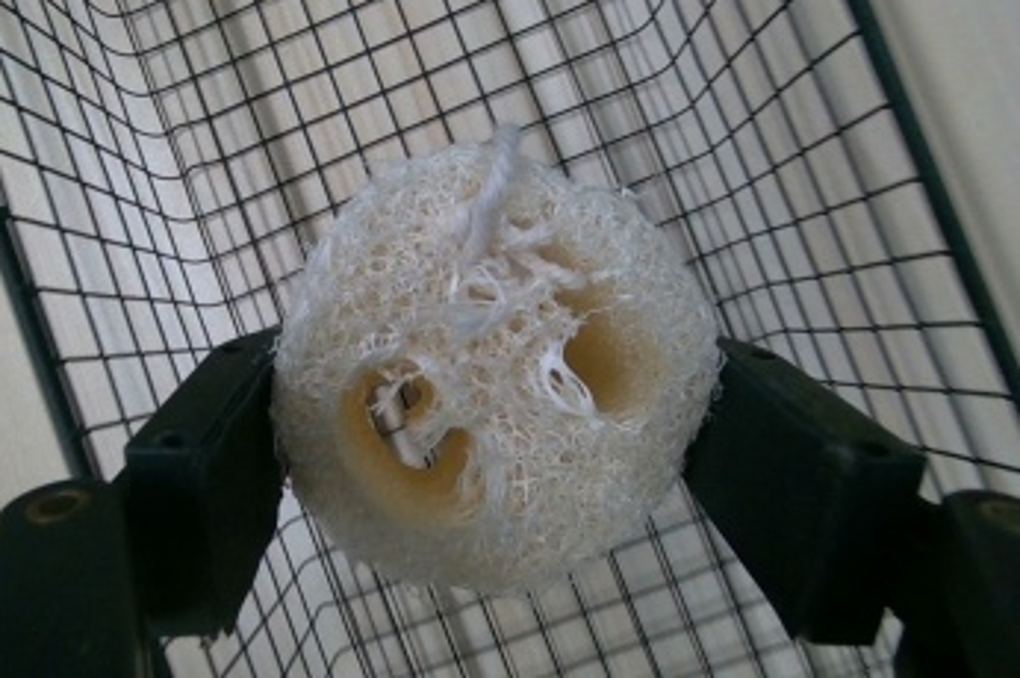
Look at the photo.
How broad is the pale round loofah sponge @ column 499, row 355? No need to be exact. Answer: It's about 0.05 metres across.
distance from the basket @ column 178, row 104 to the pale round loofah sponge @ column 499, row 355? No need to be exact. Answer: Around 0.16 metres.
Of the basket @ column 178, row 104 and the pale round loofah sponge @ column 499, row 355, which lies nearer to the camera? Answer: The nearer one is the pale round loofah sponge.
